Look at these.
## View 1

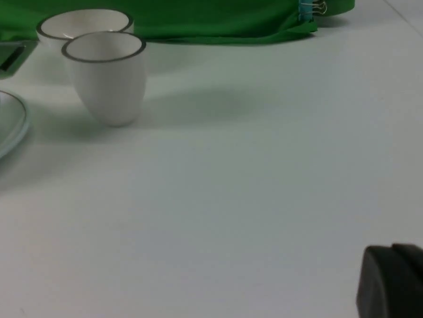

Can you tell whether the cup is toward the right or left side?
Left.

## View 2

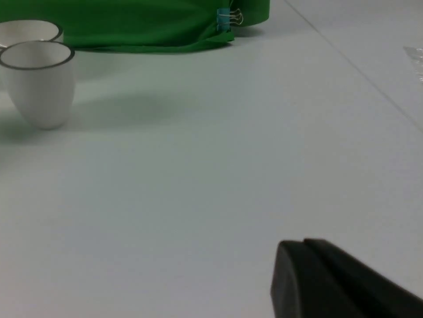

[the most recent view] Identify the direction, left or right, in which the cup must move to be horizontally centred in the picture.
Right.

